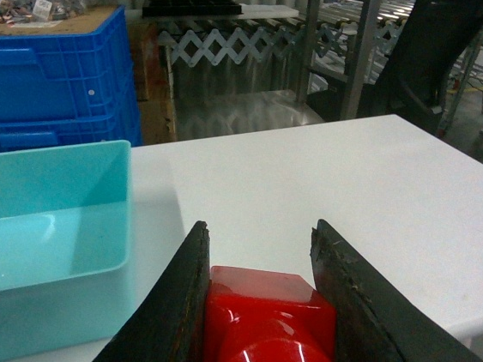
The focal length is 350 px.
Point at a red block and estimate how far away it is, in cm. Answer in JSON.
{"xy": [266, 316], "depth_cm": 7.3}
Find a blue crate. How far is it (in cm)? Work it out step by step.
Pixel: (4, 79)
Edge pixels: (30, 36), (44, 120)
Apparent size = sqrt((44 - 30)^2 + (120 - 36)^2) = 85 px
Real size: about 15.4 cm
Distance = focal length * real size / apparent size = 350 * 15.4 / 85 = 63.4 cm
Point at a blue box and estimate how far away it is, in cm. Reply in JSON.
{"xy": [24, 242], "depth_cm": 44.7}
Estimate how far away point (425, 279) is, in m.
0.415
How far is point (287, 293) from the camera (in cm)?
8.2
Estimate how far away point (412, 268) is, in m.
0.431
